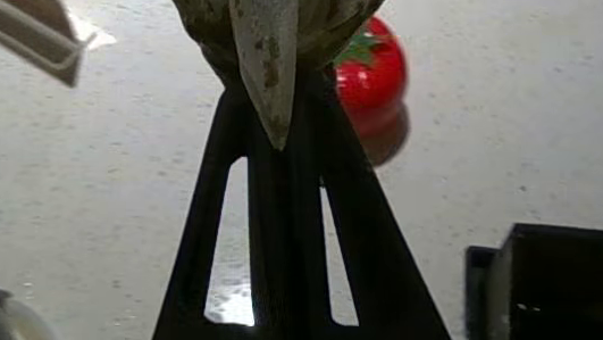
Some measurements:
### the camera and the point at (124, 312) more than 200 mm apart? Yes or no?
Yes

### The point at (471, 104) is how far from the camera in millimetres?
Around 497 mm

### In this picture, how far from the camera is the point at (533, 272) in millimetres?
Around 358 mm

### What's the length of the vector from the point at (127, 41) to the point at (471, 104) in millimetres?
Around 248 mm

### Where along the depth axis is the point at (577, 182), counting from the camera in millimetres?
Around 469 mm

### What is the true 3D distance from the point at (124, 312) to the point at (577, 182) in millimetres?
Around 287 mm

